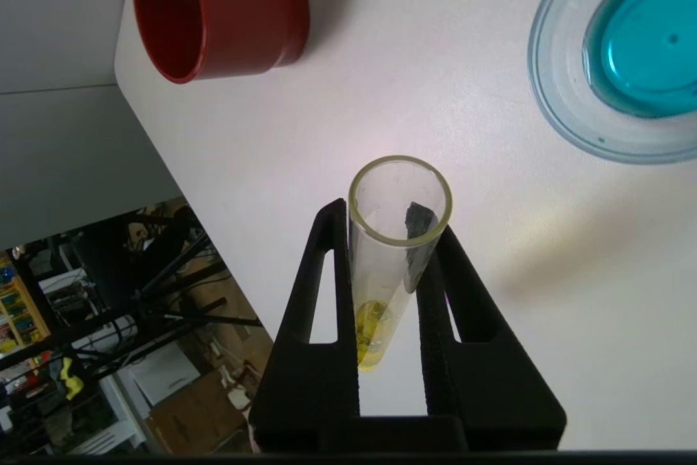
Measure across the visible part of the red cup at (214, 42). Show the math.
Physical size ≈ 11.1 cm
Edges: (142, 42), (306, 42)
Size in pixels = 306 - 142 = 164 px
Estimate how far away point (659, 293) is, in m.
0.207
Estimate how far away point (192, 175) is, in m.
0.477
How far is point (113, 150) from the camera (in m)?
0.675
